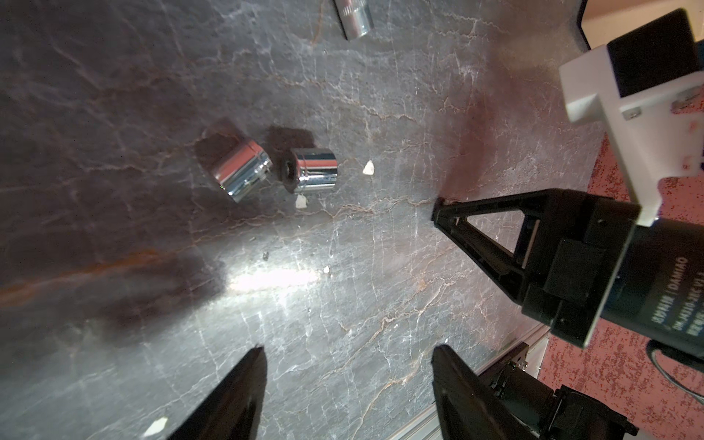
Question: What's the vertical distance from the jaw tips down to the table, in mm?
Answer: The drop is 56 mm.

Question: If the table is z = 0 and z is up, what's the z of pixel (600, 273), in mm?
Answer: Its height is 105 mm.

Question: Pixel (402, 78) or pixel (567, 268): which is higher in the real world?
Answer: It's pixel (567, 268).

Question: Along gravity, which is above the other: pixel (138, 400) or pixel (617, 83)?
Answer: Pixel (617, 83) is higher.

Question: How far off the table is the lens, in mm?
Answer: It's 117 mm up.

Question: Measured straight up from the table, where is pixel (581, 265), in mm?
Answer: Its height is 98 mm.

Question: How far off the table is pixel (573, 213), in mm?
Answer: Its height is 88 mm.

